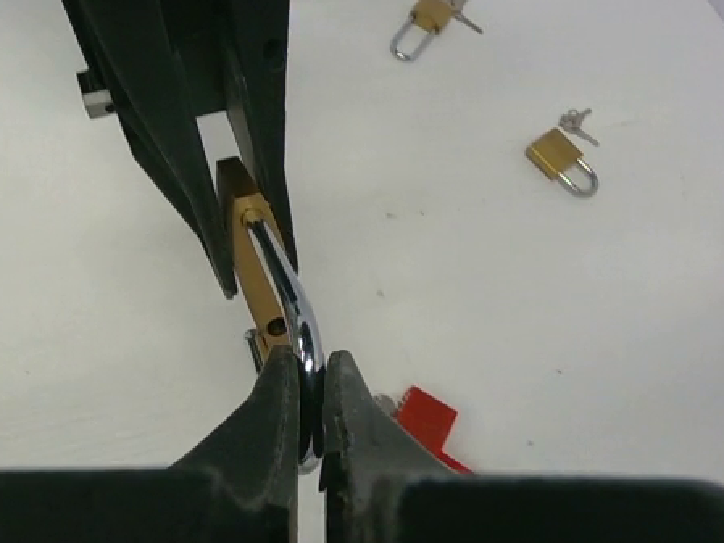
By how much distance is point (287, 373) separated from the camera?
12.3 cm

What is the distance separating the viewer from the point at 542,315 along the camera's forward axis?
0.434 m

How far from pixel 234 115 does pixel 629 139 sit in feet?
1.368

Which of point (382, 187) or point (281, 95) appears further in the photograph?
point (382, 187)

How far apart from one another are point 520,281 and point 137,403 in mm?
262

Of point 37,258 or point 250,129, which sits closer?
point 250,129

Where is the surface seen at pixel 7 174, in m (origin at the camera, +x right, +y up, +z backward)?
(-0.221, 0.060, -0.379)

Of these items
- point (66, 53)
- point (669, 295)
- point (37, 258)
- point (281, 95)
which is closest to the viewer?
point (281, 95)

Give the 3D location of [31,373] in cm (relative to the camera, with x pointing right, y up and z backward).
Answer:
(-17.9, -5.5, -32.8)

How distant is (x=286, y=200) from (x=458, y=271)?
232 mm

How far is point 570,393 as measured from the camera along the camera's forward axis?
1.346ft

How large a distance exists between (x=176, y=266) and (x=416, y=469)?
0.324 meters

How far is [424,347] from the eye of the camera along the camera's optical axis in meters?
0.399

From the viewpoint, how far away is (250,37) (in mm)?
192

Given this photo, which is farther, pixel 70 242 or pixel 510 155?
pixel 510 155

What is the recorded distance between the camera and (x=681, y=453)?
0.411 metres

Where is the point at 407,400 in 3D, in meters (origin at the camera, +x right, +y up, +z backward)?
(0.025, -0.073, -0.360)

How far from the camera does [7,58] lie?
0.419 metres

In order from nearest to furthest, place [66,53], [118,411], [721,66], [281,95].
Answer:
[281,95], [118,411], [66,53], [721,66]

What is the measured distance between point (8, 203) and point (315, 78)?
0.237 metres

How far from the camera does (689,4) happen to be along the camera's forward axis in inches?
26.06

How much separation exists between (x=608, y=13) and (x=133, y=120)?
21.24 inches

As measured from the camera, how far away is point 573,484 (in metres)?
0.035
